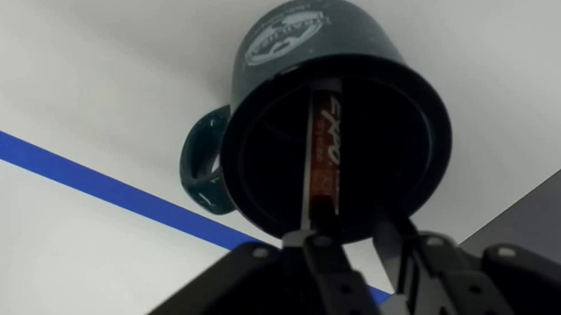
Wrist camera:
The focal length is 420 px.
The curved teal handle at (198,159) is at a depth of 24 cm.
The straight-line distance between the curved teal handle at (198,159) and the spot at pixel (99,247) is 16 cm.
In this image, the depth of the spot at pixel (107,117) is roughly 27 cm.
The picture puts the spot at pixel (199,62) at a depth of 25 cm.
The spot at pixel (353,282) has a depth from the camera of 10 cm.
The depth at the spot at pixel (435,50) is 25 cm.
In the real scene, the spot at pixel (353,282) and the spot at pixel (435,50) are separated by 19 cm, point to point.
